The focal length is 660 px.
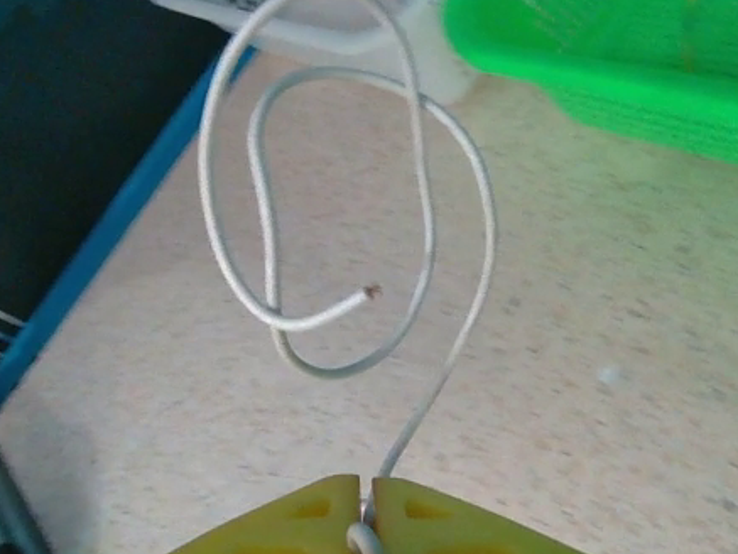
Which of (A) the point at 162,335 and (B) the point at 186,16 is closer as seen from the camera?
(A) the point at 162,335

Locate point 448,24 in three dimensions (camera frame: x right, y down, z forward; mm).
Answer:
(40, -128, 334)

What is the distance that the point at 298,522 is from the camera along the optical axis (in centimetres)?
7.7

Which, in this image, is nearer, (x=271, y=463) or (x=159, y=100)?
(x=271, y=463)

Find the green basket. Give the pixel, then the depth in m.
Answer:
(664, 85), 0.242 m

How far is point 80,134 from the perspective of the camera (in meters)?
0.63

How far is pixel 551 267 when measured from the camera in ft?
1.15

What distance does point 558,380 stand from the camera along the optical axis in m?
0.32

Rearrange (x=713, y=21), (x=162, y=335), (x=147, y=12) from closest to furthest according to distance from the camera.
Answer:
(x=713, y=21) → (x=162, y=335) → (x=147, y=12)

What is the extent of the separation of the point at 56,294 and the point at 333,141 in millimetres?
339

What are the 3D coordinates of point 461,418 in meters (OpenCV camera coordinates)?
(0.047, 0.072, 0.337)

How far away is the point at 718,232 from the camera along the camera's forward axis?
12.20 inches

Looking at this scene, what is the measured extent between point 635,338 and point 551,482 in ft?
0.25

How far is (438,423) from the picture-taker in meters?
0.34

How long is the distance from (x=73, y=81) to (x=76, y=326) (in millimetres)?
231

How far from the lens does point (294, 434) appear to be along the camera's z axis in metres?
0.39

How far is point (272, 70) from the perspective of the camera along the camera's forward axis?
0.60 m

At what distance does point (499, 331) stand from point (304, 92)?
1.002 ft
